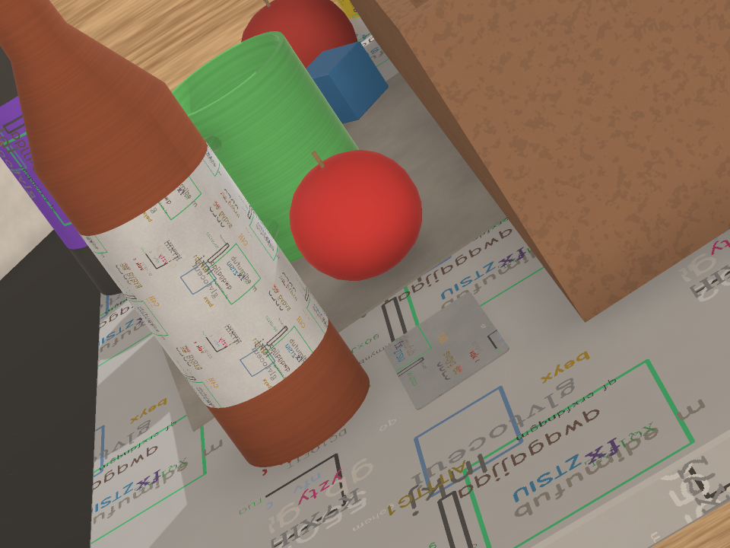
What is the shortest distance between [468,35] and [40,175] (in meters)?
0.22

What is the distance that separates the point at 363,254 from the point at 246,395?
5.61 inches

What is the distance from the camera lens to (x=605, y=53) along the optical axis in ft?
3.09

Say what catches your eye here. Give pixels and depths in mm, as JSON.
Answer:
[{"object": "card", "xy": [445, 350], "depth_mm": 1041}]

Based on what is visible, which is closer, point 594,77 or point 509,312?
point 594,77

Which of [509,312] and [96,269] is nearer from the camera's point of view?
[509,312]

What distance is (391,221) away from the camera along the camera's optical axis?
1.13 m

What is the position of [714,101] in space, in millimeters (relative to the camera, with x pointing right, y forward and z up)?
(161, 957, 79)

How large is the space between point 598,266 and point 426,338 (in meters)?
0.12

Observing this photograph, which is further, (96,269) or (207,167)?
(96,269)

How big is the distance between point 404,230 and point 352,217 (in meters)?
0.03

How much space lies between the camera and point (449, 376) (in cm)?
101.5

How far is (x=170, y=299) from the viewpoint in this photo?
1000 millimetres

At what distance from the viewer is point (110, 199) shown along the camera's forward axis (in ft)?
3.21

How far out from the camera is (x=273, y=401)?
3.356 feet

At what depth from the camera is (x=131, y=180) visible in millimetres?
974

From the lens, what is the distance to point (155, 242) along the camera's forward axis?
986mm

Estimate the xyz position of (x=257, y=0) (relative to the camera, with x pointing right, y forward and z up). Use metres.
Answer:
(-0.095, 1.836, 0.241)
